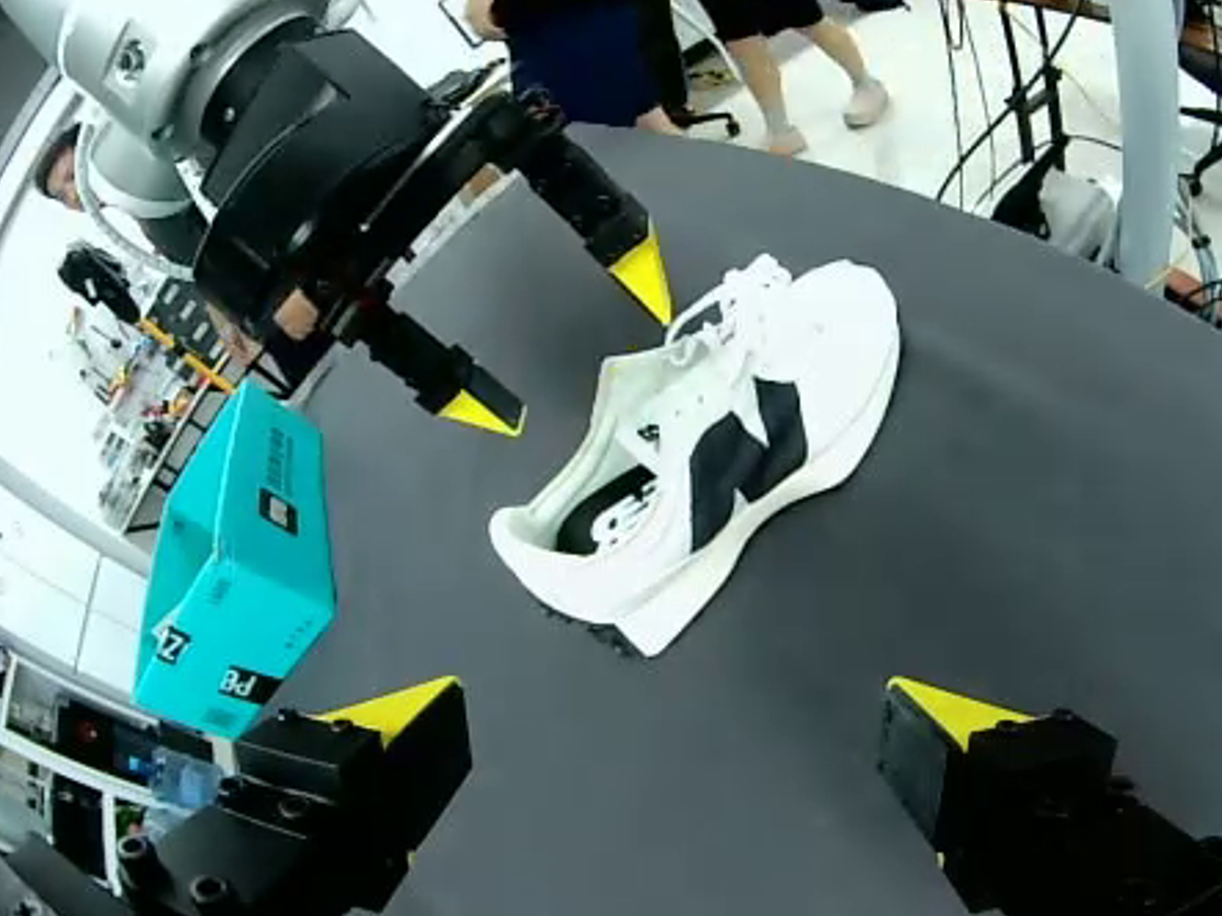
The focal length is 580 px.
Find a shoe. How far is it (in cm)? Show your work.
Pixel: (757, 406)
Edges: (632, 356), (777, 511)
Apparent size = √((777 − 632)² + (511 − 356)²) = 212 px
Actual size ≈ 12.1 cm
Depth = focal length × actual size / apparent size = 580 × 12.1 / 212 = 33.1 cm
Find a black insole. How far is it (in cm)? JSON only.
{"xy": [575, 539], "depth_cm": 33.9}
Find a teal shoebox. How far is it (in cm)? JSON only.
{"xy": [244, 600], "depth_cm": 45.4}
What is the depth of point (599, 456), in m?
0.343
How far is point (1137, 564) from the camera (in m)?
0.230
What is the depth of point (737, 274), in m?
0.332
